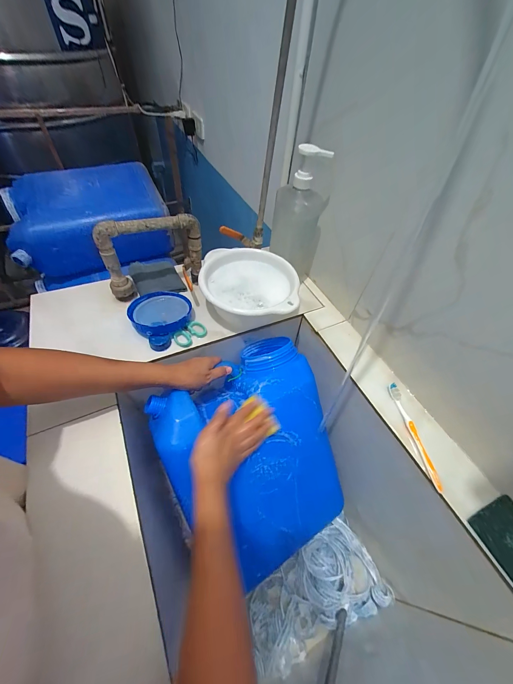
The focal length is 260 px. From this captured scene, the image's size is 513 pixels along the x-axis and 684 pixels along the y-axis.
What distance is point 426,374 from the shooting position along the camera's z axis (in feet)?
1.534

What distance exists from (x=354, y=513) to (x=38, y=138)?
73.07 inches

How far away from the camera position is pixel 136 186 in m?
0.737

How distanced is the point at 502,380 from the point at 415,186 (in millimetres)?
350

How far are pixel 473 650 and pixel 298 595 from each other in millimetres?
322

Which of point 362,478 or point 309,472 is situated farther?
point 362,478

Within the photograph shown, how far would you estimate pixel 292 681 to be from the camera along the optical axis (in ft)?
1.804

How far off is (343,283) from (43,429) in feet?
2.119

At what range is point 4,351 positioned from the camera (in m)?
0.313

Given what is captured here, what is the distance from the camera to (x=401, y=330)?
1.576ft

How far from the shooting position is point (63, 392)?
35.7 cm

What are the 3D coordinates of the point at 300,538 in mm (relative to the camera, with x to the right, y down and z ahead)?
(88, 393, 530)

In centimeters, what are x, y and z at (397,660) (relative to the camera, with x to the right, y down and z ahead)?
(27.4, 62.0, 51.6)

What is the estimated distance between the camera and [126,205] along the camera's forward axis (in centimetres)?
75.1

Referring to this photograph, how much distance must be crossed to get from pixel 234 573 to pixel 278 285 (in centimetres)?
46.4

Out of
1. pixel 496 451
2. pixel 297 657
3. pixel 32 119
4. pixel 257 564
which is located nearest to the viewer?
pixel 496 451

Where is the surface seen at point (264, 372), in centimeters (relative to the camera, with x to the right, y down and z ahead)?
(1.6, 5.8, 50.3)

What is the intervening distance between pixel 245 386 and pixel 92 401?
10.16 inches

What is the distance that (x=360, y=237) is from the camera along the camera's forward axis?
23.01 inches

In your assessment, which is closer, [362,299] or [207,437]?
[207,437]

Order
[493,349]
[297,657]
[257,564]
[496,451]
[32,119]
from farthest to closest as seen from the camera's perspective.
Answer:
[32,119] > [297,657] > [257,564] > [496,451] > [493,349]

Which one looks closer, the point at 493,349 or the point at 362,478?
the point at 493,349

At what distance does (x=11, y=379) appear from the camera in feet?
1.026
